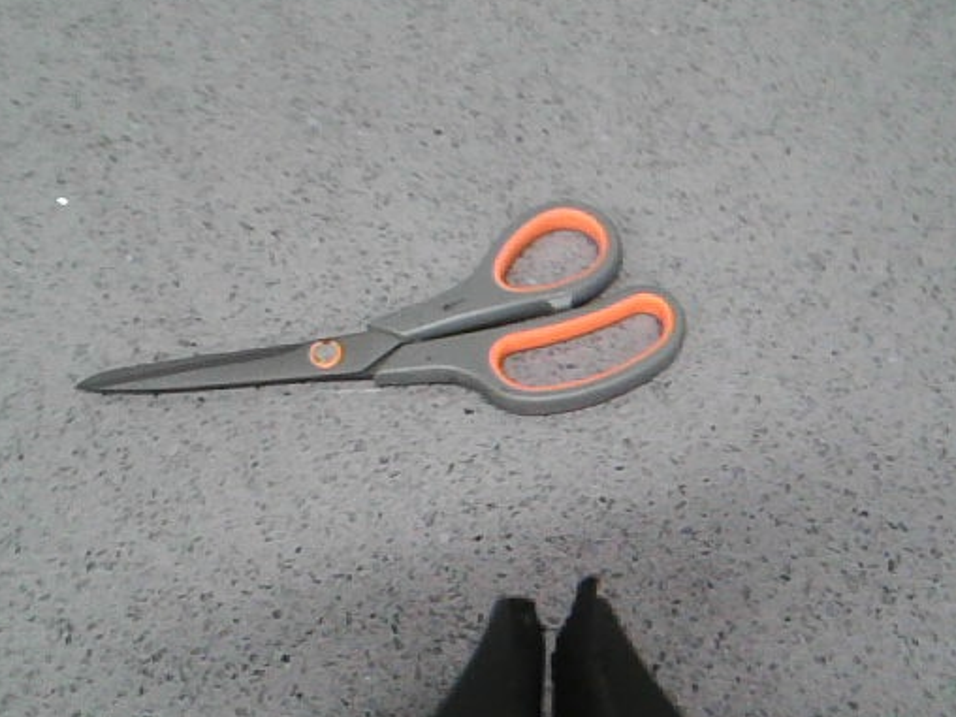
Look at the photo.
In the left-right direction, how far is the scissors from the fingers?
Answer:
It's 2.9 cm to the left.
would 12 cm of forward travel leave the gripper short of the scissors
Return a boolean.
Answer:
true
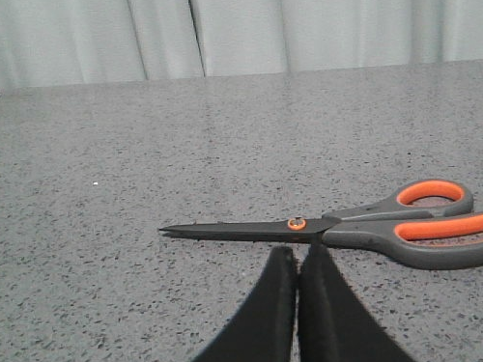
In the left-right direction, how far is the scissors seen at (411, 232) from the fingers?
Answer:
It's 6.4 cm to the right.
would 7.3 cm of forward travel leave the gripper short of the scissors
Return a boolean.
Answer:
true
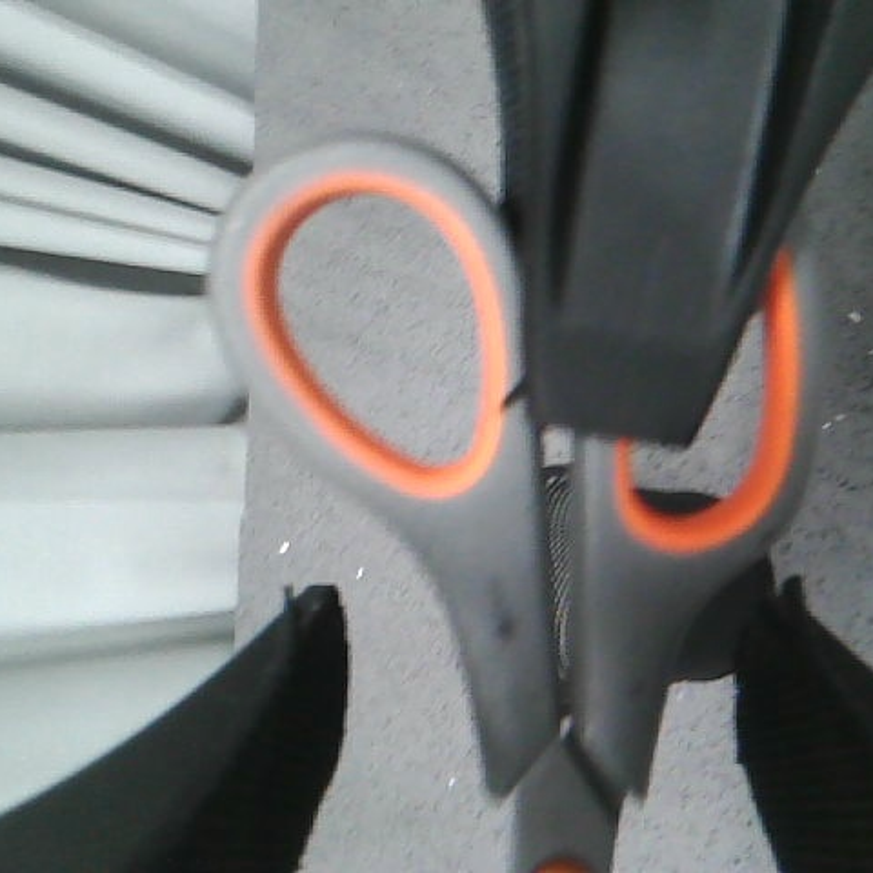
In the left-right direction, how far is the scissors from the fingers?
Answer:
It's 0.3 cm to the right.
